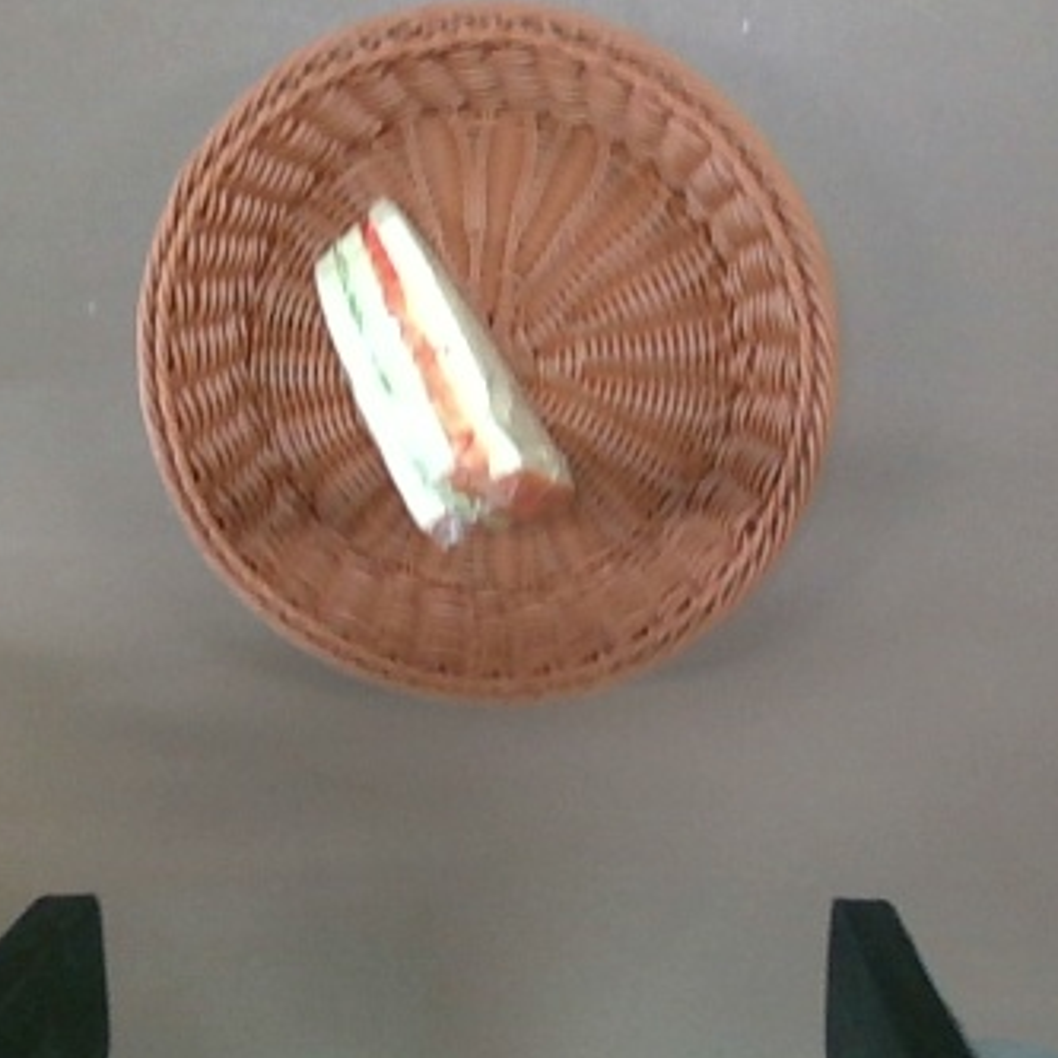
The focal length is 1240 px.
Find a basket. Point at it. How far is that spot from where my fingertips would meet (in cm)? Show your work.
Where the fingertips would meet: at (476, 916), depth ≈ 16.3 cm
Basket: at (703, 506), depth ≈ 56.1 cm
Forward = object depth − fingertip depth = 56.1 − 16.3 = 39.8 cm
Right of the fingertips ≈ 7.4 cm
Down from the fingertips ≈ -5.9 cm
Distance = √(forward² + right² + down²) = √(39.8² + 7.4² + (-5.9)²) = 40.9 cm
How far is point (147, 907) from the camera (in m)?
0.644
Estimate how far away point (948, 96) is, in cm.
54.0
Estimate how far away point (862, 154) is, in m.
0.546
